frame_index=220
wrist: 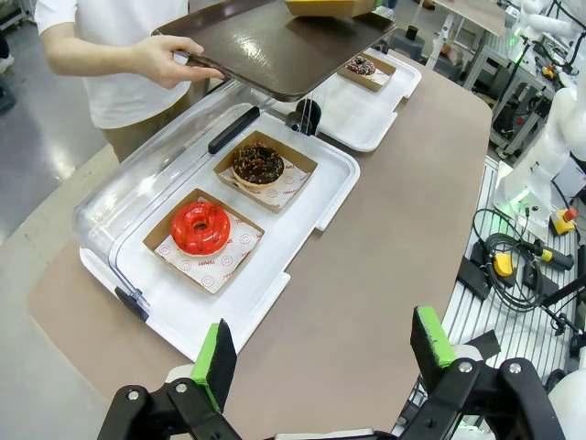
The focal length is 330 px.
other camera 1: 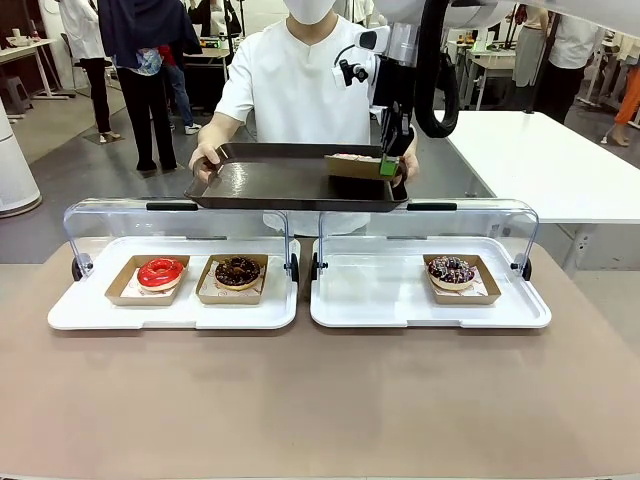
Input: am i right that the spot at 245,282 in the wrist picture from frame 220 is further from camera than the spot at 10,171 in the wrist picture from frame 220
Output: No
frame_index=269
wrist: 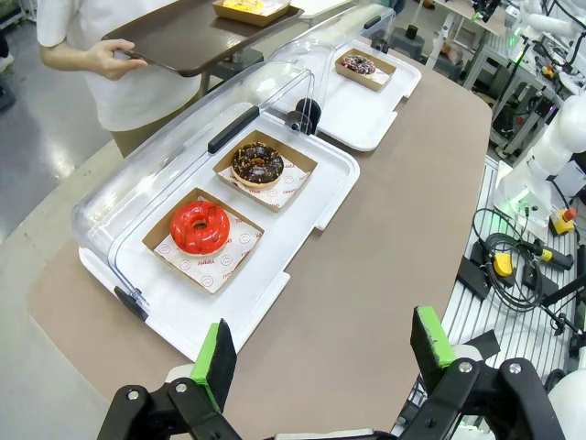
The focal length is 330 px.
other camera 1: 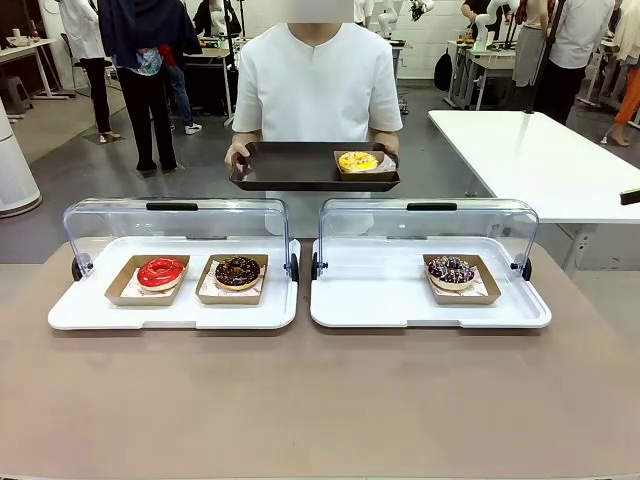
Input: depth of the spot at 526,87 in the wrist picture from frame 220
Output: Approximately 2.04 m
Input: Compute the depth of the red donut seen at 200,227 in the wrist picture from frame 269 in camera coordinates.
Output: Approximately 0.50 m
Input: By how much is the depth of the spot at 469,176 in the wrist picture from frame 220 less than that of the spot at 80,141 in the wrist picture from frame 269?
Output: 1.02 m
